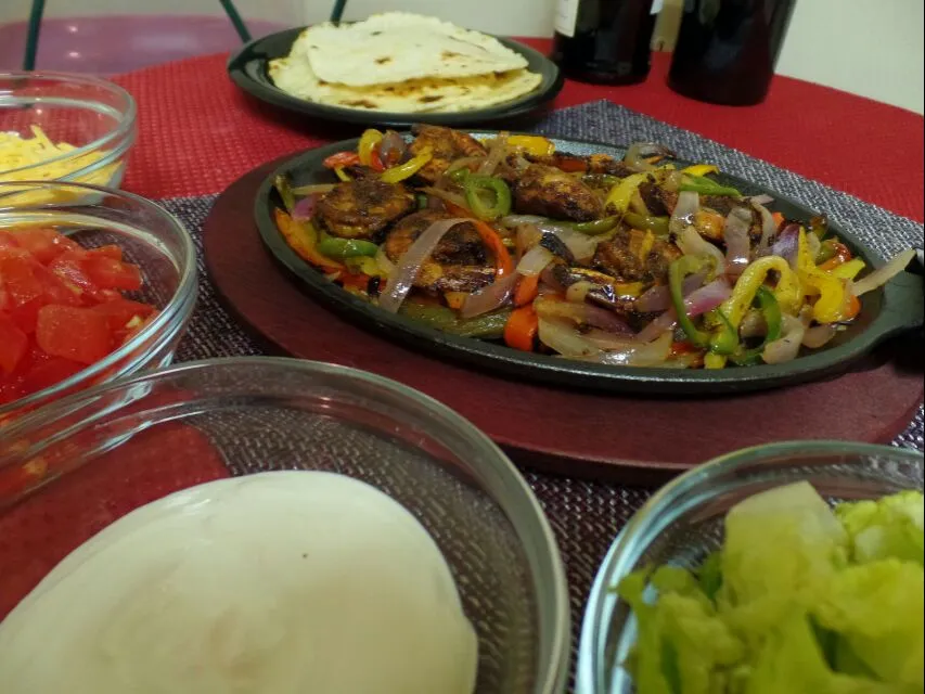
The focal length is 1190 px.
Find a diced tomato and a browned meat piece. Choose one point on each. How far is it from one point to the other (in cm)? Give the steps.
Diced tomato: at (74, 333), depth ≈ 35.2 cm
Browned meat piece: at (447, 257), depth ≈ 43.0 cm
Offset across the image ≈ 11.4 cm
Depth offset = 43.0 - 35.2 = 7.8 cm
Distance = sqrt(offset across the image^2 + depth offset^2) = sqrt(11.4^2 + 7.8^2) = 13.8 cm
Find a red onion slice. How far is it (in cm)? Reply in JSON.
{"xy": [692, 306], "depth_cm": 41.5}
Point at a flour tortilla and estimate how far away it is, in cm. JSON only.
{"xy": [403, 92], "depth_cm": 65.0}
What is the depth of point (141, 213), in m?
0.409
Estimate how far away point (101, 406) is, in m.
0.330
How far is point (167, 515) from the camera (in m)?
0.322
